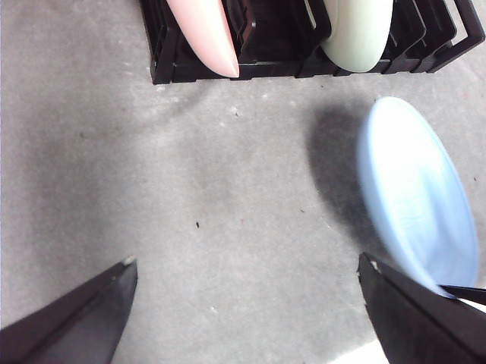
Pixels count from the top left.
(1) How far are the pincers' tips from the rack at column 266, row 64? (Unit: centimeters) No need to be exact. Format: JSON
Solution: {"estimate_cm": 29}
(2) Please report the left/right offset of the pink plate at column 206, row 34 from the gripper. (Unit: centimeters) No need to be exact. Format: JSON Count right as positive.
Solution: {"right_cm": -3}
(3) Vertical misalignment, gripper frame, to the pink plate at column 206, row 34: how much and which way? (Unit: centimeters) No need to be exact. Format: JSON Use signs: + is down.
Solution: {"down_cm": -8}
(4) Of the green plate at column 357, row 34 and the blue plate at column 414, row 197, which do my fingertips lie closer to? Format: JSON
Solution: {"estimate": "green plate"}
